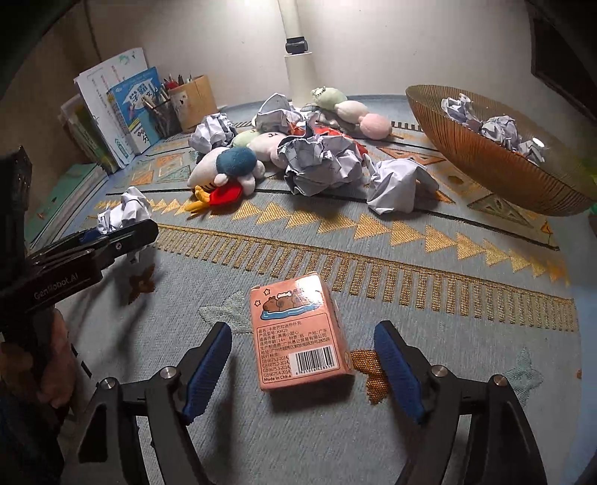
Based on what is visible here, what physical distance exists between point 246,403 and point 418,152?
29.4 centimetres

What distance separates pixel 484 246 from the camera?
13.8 centimetres

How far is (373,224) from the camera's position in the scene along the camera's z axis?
0.166m

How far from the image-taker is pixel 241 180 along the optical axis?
0.651 ft

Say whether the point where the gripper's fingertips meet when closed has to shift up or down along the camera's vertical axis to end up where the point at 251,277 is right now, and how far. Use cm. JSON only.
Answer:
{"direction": "up", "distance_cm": 2.8}

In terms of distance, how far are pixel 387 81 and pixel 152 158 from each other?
47.9cm

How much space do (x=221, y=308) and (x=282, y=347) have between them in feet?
0.197

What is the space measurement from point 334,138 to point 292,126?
0.075m

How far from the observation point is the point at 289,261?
15.8 centimetres

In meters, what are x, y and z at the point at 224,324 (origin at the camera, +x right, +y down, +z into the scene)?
(-0.039, 0.030, 0.109)

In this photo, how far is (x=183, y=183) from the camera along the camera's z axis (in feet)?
0.848

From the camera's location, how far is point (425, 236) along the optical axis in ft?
0.502

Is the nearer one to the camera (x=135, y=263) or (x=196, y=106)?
(x=135, y=263)

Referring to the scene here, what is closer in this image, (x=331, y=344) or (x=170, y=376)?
(x=170, y=376)

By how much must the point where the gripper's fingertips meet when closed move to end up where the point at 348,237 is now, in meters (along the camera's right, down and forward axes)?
(0.033, -0.056, 0.033)

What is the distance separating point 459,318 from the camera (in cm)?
11.3

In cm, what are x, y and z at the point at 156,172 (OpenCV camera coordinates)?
(-24.5, -15.6, 31.1)

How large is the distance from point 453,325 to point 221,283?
15.5 centimetres

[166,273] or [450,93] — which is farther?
[450,93]

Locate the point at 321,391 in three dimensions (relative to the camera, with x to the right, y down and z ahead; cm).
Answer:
(1.1, 6.6, 10.6)

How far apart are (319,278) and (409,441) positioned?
10.2cm

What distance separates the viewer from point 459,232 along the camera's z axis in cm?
15.0

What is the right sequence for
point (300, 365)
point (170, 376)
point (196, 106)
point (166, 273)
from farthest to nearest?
point (196, 106) > point (166, 273) > point (300, 365) > point (170, 376)

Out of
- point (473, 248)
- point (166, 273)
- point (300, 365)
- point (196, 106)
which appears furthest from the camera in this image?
point (196, 106)

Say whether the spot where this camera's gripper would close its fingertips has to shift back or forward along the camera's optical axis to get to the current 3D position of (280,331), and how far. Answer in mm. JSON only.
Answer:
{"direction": "back", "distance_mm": 21}

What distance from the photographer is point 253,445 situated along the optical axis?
3.60 inches

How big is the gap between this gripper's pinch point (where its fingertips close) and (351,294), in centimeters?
3.5
